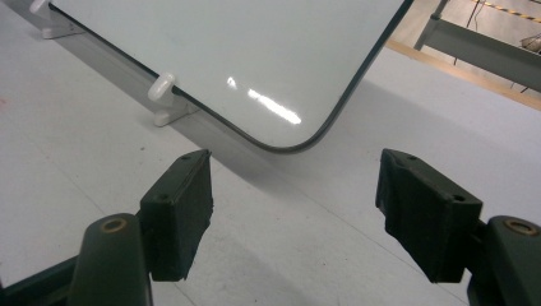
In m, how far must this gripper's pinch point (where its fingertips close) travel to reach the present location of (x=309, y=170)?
0.090

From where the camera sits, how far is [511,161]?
0.250m

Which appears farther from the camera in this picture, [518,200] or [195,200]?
[518,200]

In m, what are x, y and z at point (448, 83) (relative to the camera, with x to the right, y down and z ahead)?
(0.220, -0.085, 0.339)

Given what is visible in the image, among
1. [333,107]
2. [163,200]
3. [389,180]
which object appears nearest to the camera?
[163,200]

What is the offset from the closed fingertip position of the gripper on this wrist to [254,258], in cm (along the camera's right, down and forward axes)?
(-1.7, 5.1, 3.8)

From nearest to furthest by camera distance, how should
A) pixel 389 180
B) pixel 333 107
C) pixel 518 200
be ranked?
pixel 389 180 < pixel 333 107 < pixel 518 200

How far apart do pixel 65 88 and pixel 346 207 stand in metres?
0.235

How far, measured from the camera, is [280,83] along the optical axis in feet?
0.570

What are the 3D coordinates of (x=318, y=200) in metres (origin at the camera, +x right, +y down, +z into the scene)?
(0.032, 0.032, 0.183)

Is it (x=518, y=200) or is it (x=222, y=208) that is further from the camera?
(x=518, y=200)

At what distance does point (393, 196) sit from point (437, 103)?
263 mm

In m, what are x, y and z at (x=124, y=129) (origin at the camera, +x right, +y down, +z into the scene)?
(-0.106, -0.017, 0.201)

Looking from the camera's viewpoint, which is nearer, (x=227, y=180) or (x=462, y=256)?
(x=462, y=256)

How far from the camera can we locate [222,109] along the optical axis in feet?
0.595

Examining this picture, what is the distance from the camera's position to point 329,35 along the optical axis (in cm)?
17.0

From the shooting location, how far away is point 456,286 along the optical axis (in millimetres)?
156

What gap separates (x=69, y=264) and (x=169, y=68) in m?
0.167

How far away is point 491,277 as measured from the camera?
0.199 feet

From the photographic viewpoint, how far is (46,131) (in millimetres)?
188

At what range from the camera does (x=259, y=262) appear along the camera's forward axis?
0.149 metres

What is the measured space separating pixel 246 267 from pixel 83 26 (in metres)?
0.237

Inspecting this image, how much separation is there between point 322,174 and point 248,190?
2.20 inches

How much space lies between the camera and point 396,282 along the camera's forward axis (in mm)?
152

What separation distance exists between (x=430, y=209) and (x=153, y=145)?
175 millimetres

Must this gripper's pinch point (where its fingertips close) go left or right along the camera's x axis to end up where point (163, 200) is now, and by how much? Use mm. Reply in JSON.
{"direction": "left", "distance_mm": 35}

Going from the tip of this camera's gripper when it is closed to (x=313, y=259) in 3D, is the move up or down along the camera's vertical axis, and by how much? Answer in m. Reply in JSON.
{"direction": "down", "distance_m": 0.053}
